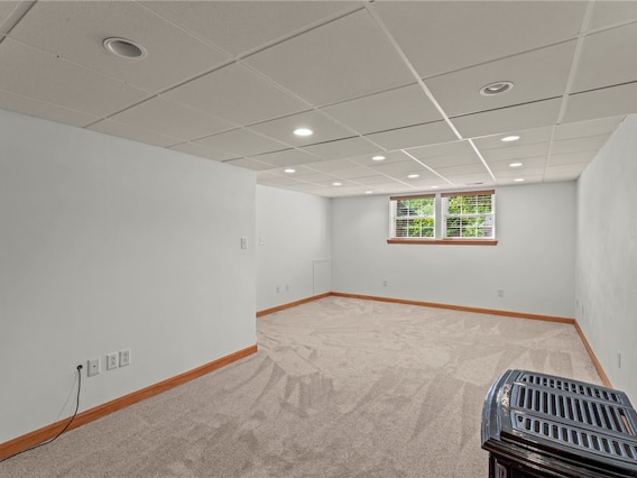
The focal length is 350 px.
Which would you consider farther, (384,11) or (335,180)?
(335,180)

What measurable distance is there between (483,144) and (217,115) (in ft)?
7.62

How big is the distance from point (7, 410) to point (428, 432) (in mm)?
2824

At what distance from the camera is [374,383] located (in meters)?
3.29

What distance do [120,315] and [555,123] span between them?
145 inches

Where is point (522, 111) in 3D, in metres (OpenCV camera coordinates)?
(1.32, -0.82, 2.25)

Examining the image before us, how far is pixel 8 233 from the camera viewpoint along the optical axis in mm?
2261

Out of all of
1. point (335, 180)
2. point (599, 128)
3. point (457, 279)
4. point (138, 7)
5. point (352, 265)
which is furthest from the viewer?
point (352, 265)

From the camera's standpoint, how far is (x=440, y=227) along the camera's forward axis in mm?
6617

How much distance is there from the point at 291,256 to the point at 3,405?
15.3 ft

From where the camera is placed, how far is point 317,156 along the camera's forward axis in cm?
351

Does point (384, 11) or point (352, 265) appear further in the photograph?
point (352, 265)

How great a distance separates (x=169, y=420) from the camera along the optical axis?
2648 mm

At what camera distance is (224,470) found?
208 centimetres

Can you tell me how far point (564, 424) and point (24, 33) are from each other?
7.48 ft

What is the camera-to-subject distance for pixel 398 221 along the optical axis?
7.15 meters

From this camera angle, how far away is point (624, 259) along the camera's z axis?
2.58 m

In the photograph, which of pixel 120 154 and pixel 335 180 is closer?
pixel 120 154

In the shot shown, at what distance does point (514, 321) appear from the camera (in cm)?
556

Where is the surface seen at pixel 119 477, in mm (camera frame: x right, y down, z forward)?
(-1162, 1392, 2037)

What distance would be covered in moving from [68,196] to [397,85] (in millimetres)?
2409

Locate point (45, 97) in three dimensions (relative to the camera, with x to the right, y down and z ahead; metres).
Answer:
(-1.58, -0.82, 2.03)

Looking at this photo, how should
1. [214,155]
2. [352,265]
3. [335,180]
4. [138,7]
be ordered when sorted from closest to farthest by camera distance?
[138,7], [214,155], [335,180], [352,265]
